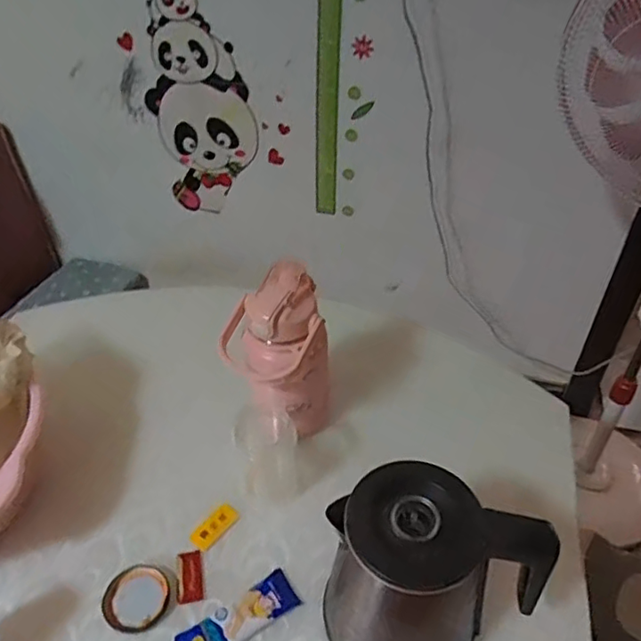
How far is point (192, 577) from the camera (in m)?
0.597
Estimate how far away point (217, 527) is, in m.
0.639
